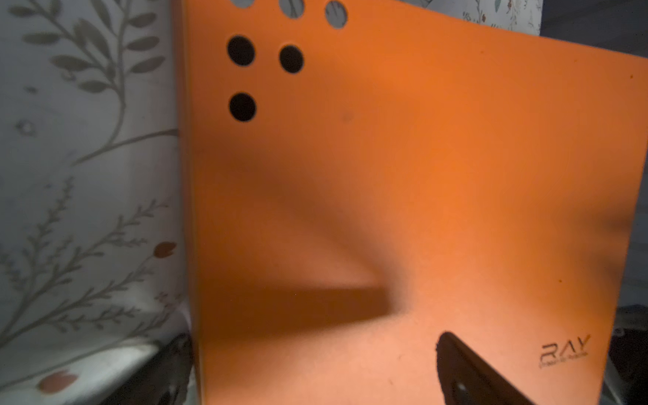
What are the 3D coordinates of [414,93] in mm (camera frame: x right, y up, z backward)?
(36, 41, -102)

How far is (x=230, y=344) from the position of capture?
0.278ft

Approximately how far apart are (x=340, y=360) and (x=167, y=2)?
135mm

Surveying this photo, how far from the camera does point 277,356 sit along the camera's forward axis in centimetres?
9.0

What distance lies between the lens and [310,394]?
97 mm

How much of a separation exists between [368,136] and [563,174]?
0.12 metres

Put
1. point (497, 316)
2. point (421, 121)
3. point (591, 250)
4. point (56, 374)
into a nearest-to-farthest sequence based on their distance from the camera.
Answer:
point (56, 374), point (421, 121), point (497, 316), point (591, 250)

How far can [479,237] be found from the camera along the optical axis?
12.1cm

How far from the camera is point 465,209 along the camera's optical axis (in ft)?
0.38

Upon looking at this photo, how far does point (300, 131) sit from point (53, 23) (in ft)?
0.23

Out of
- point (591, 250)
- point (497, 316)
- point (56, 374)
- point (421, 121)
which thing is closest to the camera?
point (56, 374)

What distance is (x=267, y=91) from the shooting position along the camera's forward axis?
3.22 inches

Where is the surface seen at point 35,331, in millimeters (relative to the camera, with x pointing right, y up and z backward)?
(-80, -33, -65)

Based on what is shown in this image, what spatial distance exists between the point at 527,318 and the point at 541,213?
0.176 feet

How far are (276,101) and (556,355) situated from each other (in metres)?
0.20

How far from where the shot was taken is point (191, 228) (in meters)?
0.08

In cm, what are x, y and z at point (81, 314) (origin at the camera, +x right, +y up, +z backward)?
(-7.3, -3.1, -7.1)

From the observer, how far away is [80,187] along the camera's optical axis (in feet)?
0.23

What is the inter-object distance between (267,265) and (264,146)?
3.8cm

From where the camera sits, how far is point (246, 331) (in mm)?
86

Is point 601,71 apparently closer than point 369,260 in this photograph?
No

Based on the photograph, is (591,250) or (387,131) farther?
(591,250)

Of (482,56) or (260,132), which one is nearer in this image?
(260,132)
